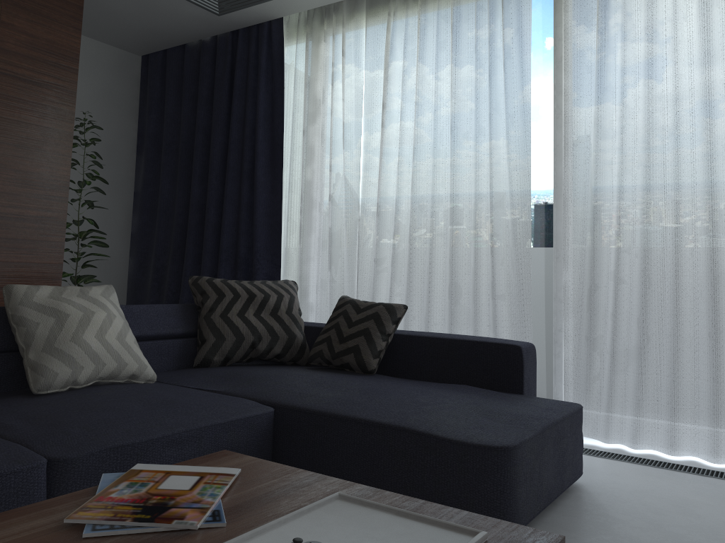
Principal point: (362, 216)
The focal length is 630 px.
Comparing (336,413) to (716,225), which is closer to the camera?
(336,413)

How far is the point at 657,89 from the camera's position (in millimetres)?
2979

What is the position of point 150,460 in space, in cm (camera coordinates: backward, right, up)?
(-176, -60, -69)

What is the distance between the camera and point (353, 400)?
2.24 meters

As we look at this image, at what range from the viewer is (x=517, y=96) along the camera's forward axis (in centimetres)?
346

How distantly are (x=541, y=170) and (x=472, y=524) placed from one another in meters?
2.61

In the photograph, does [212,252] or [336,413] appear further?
[212,252]

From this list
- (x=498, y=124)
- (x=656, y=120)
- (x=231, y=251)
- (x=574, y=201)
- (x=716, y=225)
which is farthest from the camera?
(x=231, y=251)

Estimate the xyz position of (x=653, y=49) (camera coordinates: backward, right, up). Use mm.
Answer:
(-2984, 1387, 793)

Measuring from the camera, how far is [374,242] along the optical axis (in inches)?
154

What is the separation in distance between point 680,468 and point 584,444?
1.44 feet

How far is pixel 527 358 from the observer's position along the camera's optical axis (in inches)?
105

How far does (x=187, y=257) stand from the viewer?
463cm

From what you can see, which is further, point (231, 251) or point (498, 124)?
point (231, 251)

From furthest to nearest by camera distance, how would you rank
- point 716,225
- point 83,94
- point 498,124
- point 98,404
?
point 83,94, point 498,124, point 716,225, point 98,404

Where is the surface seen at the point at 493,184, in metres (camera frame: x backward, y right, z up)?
(-3.42, 0.72, 0.17)

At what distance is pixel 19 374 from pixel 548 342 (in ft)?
8.10

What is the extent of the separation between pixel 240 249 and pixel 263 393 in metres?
2.13

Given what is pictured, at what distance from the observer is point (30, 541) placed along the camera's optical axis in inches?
37.5

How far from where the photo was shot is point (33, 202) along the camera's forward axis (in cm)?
341

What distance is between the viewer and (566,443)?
7.27ft

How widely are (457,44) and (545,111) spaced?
65 cm

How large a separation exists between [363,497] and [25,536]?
570 mm
